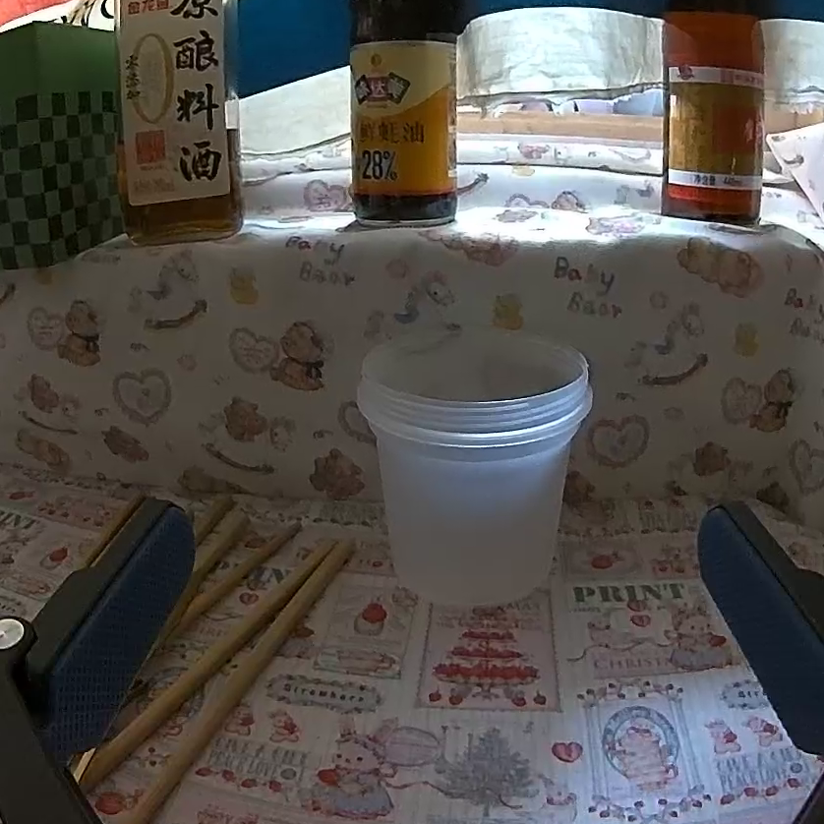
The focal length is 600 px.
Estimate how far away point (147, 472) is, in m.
0.321
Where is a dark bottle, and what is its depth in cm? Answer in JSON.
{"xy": [713, 139], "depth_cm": 30.3}
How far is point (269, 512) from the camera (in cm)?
31.4
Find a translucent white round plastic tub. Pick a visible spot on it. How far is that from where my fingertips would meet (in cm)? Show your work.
Where the fingertips would meet: at (454, 496), depth: about 12.9 cm
Translucent white round plastic tub: at (473, 414), depth: about 21.0 cm
Forward = object depth - fingertip depth = 21.0 - 12.9 = 8.1 cm
Right of the fingertips: about 0.7 cm
Down from the fingertips: about -0.7 cm
Distance = sqrt(forward^2 + right^2 + down^2) = sqrt(8.1^2 + 0.7^2 + (-0.7)^2) = 8.2 cm
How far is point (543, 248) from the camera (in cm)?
28.5
